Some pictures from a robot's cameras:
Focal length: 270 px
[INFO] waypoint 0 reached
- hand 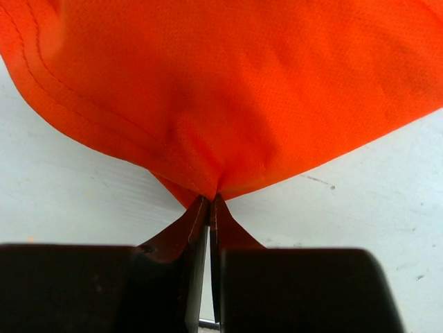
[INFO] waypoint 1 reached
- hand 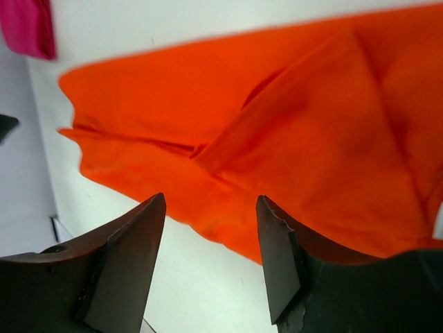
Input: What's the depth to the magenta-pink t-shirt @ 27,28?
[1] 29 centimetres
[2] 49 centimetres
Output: [2] 49 centimetres
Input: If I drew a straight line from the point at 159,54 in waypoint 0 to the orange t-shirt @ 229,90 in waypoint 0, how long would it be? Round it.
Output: 3 centimetres
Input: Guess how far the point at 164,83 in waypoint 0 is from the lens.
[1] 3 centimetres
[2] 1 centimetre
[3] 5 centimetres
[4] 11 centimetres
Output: [4] 11 centimetres
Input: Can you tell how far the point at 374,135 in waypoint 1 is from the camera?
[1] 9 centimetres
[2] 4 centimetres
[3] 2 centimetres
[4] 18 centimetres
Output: [4] 18 centimetres
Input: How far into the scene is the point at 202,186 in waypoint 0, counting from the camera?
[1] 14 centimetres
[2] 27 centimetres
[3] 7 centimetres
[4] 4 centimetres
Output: [1] 14 centimetres
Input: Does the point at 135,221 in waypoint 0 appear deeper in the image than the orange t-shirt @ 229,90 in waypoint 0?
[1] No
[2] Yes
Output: [2] Yes
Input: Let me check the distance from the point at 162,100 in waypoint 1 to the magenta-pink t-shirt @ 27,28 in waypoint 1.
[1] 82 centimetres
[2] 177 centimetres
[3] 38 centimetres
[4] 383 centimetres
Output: [3] 38 centimetres
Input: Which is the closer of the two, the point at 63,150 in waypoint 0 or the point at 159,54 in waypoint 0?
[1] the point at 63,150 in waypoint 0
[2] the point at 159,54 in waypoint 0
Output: [2] the point at 159,54 in waypoint 0
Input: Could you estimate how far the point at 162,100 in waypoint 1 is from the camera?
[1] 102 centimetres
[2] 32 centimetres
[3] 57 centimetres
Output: [2] 32 centimetres
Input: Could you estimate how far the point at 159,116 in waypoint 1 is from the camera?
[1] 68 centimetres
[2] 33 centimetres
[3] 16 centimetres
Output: [2] 33 centimetres
